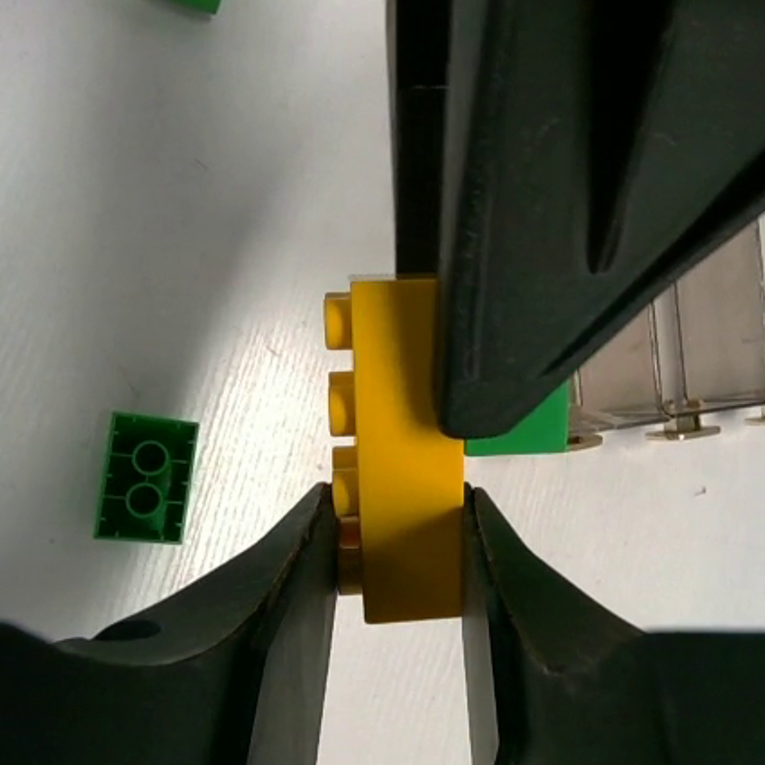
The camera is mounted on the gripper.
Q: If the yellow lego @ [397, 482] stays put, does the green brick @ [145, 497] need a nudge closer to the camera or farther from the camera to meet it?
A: closer
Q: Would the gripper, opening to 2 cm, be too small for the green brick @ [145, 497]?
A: Yes
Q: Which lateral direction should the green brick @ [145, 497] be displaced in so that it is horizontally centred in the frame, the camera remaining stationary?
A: right
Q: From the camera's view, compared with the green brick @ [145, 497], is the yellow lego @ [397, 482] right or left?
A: right
